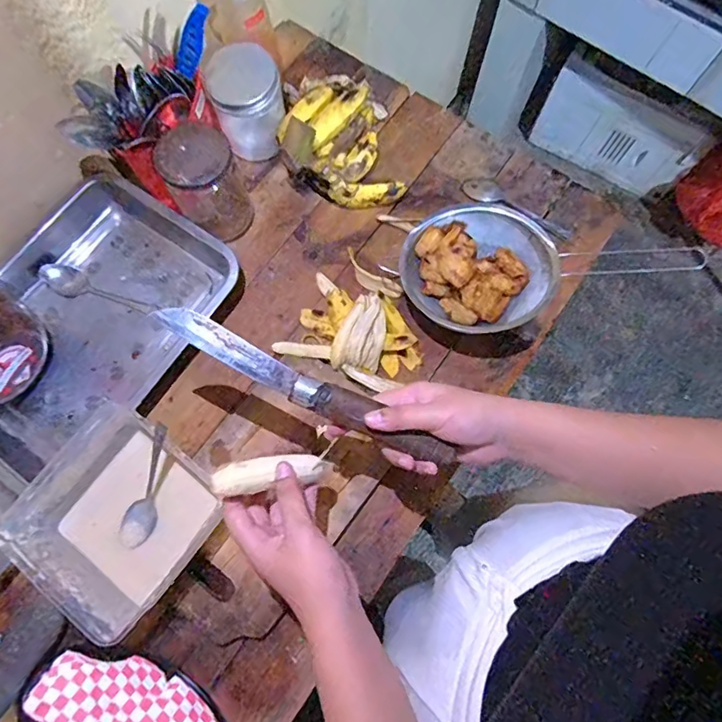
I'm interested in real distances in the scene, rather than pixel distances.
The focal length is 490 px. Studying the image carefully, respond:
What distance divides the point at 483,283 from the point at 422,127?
0.282m

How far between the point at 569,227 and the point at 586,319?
33.58 inches

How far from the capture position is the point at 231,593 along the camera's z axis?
1.694 ft

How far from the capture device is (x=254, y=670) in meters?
0.500

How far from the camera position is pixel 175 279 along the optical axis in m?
0.627

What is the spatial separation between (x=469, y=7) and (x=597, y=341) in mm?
953

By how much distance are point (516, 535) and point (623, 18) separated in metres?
1.154

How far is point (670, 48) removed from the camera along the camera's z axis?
41.10 inches

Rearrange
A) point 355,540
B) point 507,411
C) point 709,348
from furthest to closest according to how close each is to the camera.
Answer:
point 709,348, point 355,540, point 507,411

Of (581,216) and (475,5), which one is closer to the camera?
(581,216)

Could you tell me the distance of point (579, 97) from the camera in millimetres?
1361

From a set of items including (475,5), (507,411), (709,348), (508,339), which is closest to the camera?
(507,411)

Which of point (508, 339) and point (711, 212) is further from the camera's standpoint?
point (711, 212)

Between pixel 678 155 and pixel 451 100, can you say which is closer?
pixel 678 155

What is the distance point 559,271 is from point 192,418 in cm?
45.8

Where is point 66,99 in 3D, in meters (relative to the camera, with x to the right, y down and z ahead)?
(-0.334, -0.296, 0.558)

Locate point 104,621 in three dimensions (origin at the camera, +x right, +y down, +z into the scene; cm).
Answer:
(-23.7, 24.1, 45.5)

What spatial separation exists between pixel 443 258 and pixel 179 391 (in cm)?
35.3

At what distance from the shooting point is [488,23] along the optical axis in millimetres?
1279

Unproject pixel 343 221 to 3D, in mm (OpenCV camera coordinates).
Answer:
(-23, -186, 660)

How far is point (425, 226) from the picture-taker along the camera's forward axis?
0.575 metres

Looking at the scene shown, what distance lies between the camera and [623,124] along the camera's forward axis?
53.64 inches

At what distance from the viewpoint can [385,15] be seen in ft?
4.516
